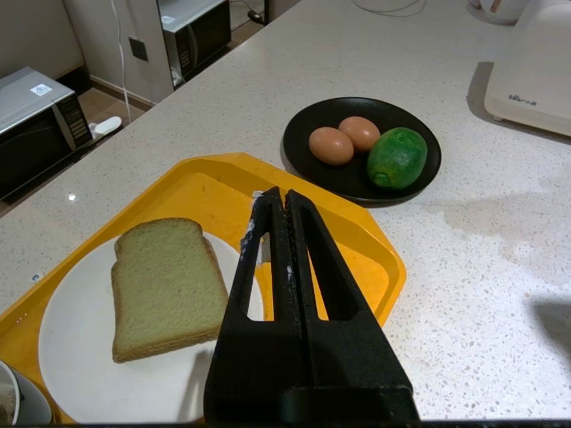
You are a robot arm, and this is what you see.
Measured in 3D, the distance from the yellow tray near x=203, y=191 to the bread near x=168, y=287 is 15.4 cm.
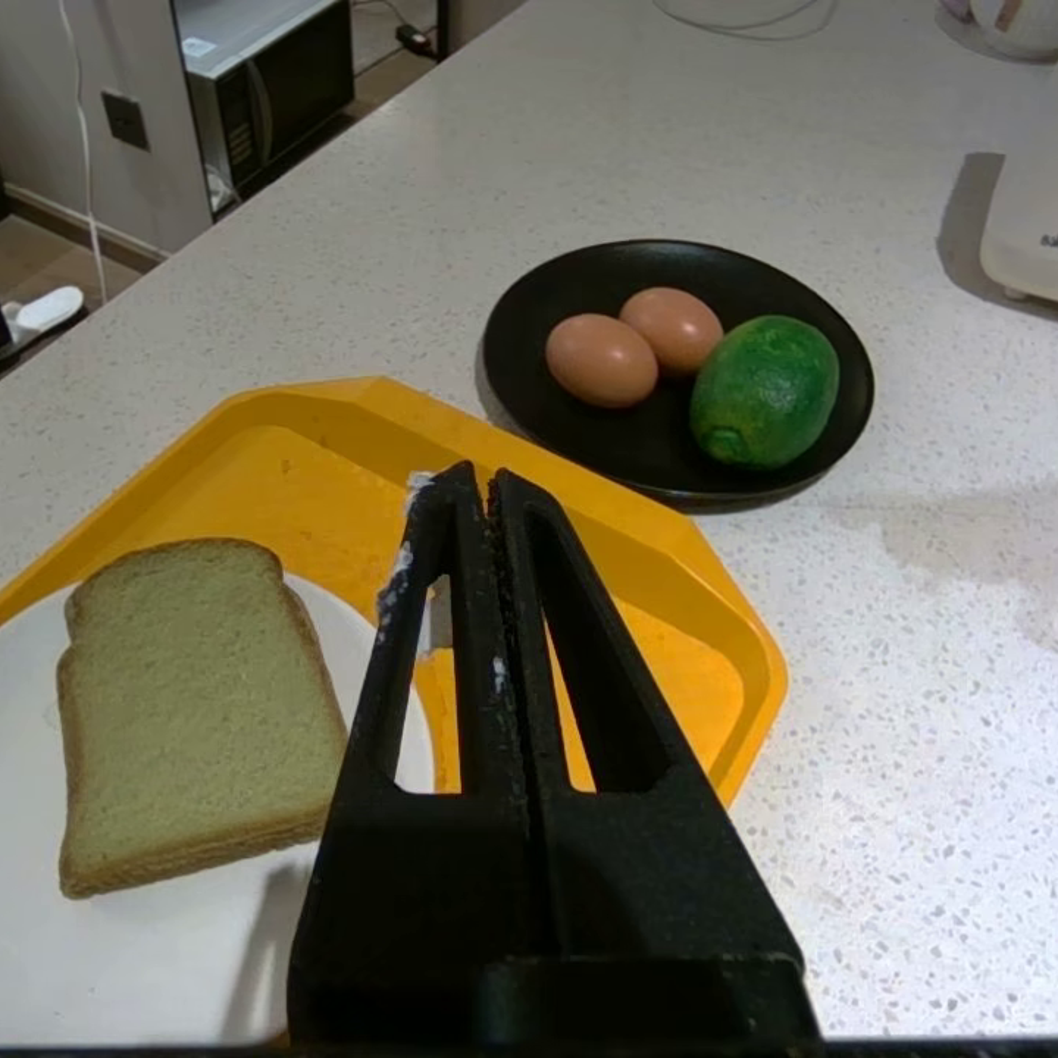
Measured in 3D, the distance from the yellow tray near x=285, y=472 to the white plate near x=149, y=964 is 24.1 cm.
